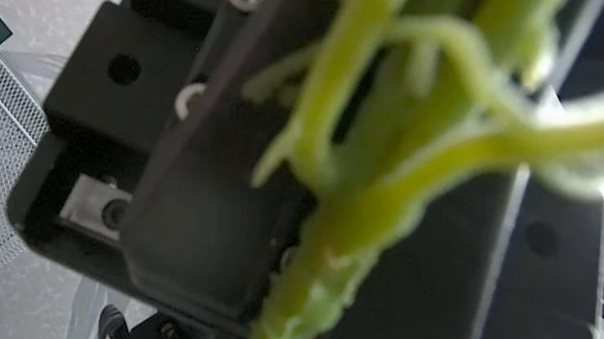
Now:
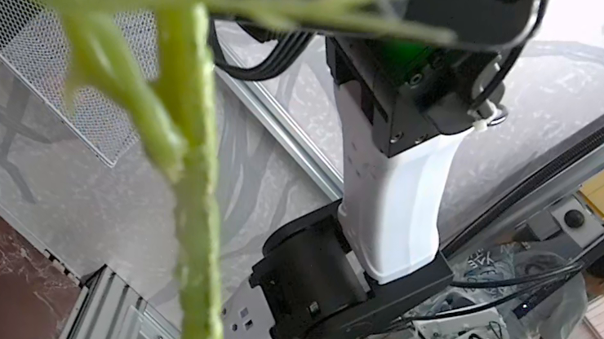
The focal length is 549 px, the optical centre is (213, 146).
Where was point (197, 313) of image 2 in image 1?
moved
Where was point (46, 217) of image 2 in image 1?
out of view
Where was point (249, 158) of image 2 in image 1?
hidden
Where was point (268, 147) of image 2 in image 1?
hidden
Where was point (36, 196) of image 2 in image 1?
out of view
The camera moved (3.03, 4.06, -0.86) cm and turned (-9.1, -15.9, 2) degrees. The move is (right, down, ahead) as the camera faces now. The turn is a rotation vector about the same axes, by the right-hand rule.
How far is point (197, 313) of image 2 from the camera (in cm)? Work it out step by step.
Match in image 1: it moved, so can't triangulate
Depth ≈ 8.4 cm
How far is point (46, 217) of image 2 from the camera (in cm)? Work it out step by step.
Match in image 1: out of view, so can't triangulate
Depth ≈ 85.7 cm
